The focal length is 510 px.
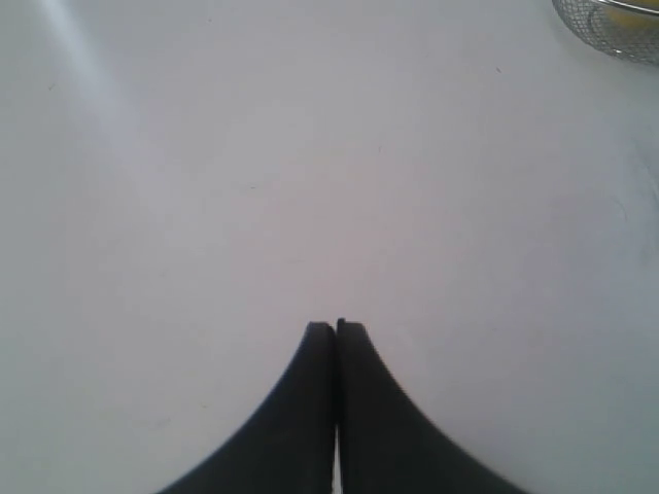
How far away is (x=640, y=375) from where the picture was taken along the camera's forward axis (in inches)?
8.47

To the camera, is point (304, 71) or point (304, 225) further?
point (304, 71)

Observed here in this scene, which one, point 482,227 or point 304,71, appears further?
point 304,71

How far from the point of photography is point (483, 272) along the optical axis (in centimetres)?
26.0

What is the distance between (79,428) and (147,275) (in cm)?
8.4

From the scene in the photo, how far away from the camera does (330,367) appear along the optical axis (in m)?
0.09

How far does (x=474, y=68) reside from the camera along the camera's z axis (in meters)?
0.39

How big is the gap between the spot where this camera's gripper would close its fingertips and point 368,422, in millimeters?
44

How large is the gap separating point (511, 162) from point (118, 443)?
0.26 meters

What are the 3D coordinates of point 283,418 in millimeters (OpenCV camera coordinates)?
(-7, 29, 77)

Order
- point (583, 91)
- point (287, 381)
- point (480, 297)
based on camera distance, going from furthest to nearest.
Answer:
point (583, 91)
point (480, 297)
point (287, 381)

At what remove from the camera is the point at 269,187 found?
1.054 ft

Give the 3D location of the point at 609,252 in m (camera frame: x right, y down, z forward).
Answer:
(0.142, 0.014, 0.259)

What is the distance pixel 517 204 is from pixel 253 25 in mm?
309

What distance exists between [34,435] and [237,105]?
0.25 metres

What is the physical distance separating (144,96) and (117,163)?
82 millimetres

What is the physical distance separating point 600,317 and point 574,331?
0.050 feet

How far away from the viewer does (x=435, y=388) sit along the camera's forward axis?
0.22 metres

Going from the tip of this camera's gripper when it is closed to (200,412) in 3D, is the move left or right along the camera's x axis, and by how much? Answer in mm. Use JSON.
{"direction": "left", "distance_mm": 58}

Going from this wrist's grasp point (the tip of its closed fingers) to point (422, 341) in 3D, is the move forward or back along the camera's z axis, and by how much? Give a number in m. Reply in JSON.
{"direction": "forward", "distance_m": 0.117}

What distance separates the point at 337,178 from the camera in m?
0.32

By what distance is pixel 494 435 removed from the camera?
8.06 inches

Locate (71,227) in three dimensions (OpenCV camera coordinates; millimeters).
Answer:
(-158, 2, 315)

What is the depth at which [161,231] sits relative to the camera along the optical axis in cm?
30.5

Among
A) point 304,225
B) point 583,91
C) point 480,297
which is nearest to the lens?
point 480,297

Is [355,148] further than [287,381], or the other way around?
[355,148]

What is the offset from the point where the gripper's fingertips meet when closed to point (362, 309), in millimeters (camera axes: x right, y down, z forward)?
(16, 10, 132)
